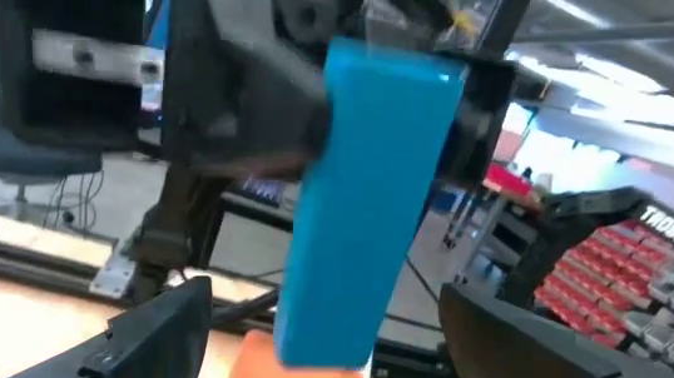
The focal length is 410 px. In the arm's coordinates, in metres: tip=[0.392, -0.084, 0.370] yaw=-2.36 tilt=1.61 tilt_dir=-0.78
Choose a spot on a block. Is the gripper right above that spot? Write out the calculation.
Block: at (372, 199)
Where the gripper would land: below the image
Offset right in the image ≈ -0.005 m
Offset up in the image ≈ -0.013 m (measured parallel to the ground, though from here the point appears above the landing spot)
Image right, in the arm's axes = (cos(yaw), sin(yaw)) = (cos(-2.36), sin(-2.36)) = (-0.710, -0.704)
Image up, in the arm's axes = (-sin(yaw), cos(yaw)) = (0.704, -0.710)
Move = offset right * image right + offset up * image up = -0.005 * (-0.710, -0.704) + (-0.013) * (0.704, -0.710) = (-0.006, 0.013) m
Target = tip + move = (0.392, -0.084) + (-0.006, 0.013) = (0.386, -0.071) m
Distance to move = sqrt((-0.006)^2 + 0.013^2) = 0.014 m
Lined up (within 0.02 m)? 0.014 < 0.02, so yes
